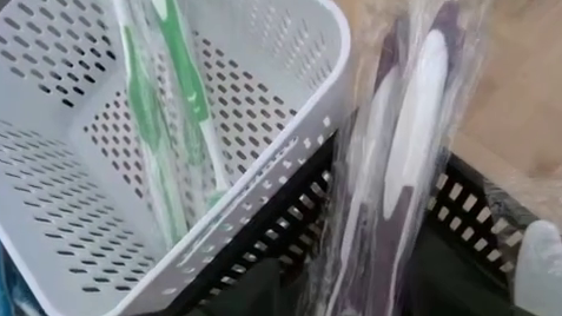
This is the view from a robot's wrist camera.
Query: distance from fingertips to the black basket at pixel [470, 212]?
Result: It measures 74 mm.
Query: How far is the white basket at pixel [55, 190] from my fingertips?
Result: I'd put it at 167 mm.
